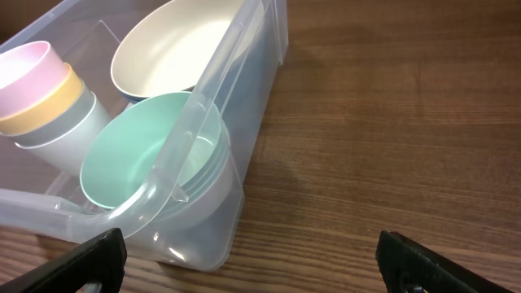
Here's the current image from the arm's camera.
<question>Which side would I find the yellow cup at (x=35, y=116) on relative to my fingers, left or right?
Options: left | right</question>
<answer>left</answer>
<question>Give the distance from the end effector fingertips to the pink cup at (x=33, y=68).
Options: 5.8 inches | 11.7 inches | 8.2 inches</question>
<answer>8.2 inches</answer>
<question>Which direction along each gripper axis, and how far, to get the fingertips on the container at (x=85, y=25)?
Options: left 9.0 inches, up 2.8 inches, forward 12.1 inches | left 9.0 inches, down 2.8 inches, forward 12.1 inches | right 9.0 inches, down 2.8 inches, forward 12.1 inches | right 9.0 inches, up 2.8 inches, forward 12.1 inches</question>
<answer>left 9.0 inches, up 2.8 inches, forward 12.1 inches</answer>
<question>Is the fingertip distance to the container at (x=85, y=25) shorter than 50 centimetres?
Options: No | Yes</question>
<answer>Yes</answer>
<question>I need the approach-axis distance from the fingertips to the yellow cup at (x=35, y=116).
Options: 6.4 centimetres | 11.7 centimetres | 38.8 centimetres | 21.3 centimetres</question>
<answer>11.7 centimetres</answer>
